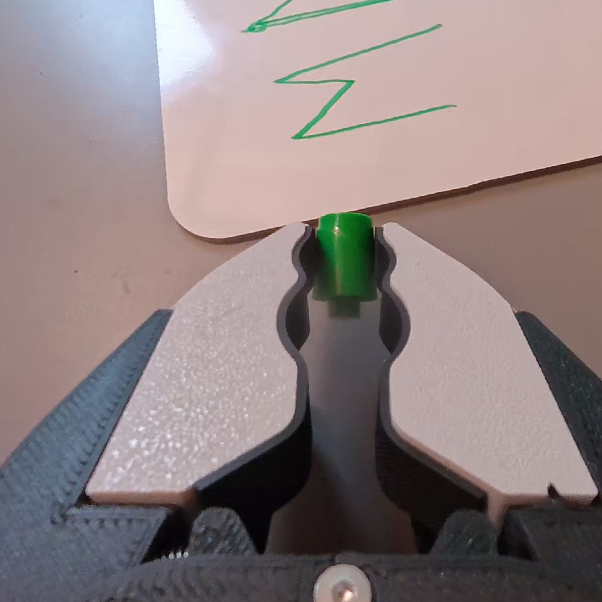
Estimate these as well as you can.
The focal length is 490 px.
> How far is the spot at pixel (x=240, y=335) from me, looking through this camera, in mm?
91 millimeters.
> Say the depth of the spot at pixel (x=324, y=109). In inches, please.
7.5 inches.
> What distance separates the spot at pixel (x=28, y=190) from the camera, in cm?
19.6 centimeters.
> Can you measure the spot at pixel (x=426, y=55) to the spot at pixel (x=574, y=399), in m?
0.170 meters.
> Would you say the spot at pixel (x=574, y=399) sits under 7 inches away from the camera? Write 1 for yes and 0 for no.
1
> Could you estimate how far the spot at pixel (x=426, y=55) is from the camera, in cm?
19.4 centimeters.
